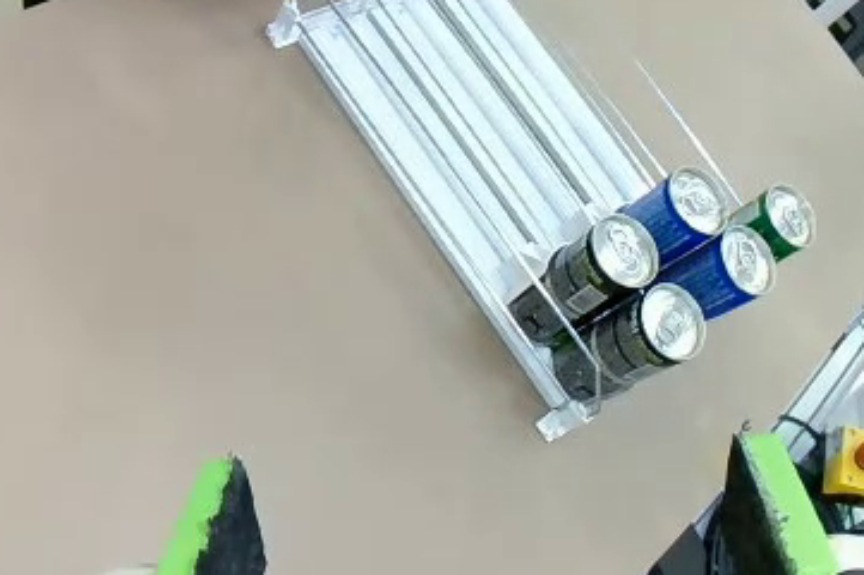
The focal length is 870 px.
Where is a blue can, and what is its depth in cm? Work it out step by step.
Location: (731, 271)
Endpoints: (704, 246), (743, 304)
Apparent span = sqrt((743 - 704)^2 + (304 - 246)^2) = 70 px
Actual span ≈ 4.8 cm
Depth = focal length * actual span / apparent span = 870 * 4.8 / 70 = 59.7 cm
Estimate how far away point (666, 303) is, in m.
0.545
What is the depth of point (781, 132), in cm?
88.6
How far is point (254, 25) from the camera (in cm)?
65.8
